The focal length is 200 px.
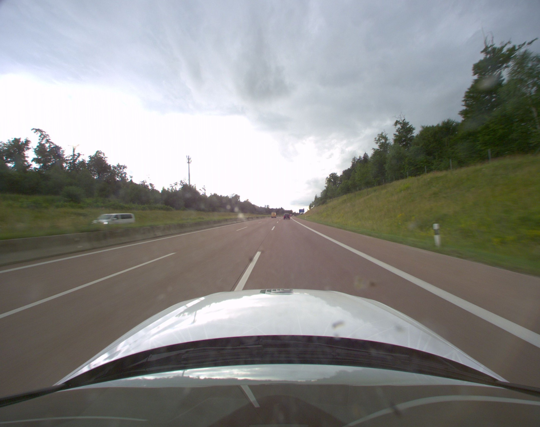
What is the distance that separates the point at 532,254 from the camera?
668 cm

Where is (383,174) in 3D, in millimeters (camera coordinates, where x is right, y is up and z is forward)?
(31812, 10827, 58830)

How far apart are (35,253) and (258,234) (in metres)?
11.3

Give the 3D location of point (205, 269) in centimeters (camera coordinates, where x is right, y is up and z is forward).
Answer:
(-188, -157, 560)

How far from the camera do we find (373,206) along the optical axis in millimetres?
28424

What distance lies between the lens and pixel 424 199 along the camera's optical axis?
19.5 m

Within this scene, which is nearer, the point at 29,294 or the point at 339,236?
the point at 29,294

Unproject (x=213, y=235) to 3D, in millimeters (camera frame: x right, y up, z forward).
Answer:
(-4437, -1722, 14951)

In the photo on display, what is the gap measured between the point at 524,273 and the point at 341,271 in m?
4.28

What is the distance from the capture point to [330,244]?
9925 mm

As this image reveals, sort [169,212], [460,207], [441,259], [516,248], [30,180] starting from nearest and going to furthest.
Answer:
[441,259] < [516,248] < [460,207] < [30,180] < [169,212]

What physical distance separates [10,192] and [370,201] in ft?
236

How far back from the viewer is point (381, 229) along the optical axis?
1646cm

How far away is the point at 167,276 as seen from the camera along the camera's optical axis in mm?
5070

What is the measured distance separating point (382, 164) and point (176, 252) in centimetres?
6487

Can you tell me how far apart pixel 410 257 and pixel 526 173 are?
14.2 m

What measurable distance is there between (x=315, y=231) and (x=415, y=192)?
1486cm

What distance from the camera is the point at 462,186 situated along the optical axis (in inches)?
680

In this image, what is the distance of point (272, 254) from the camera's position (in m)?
7.53

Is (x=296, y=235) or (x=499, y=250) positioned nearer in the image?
(x=499, y=250)

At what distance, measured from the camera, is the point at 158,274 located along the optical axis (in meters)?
5.29

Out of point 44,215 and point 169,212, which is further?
point 169,212

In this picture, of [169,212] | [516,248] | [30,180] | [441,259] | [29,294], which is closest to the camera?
[29,294]
